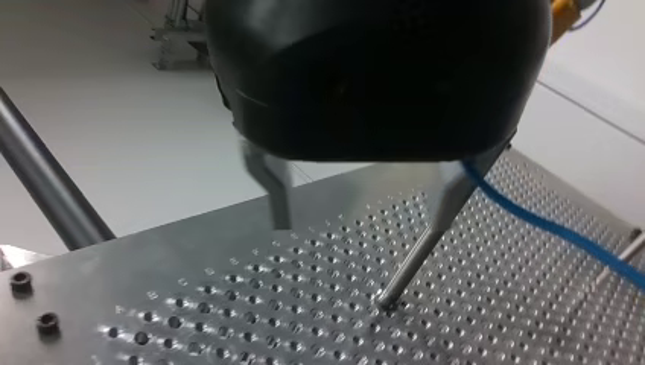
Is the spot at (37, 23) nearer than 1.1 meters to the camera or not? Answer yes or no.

No.

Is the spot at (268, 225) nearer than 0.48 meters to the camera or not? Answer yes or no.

Yes.

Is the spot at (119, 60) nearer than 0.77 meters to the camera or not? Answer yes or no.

No.

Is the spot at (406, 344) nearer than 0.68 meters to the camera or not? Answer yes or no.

Yes.

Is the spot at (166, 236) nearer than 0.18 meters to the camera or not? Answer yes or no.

No.

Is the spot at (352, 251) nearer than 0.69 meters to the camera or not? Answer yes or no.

Yes.

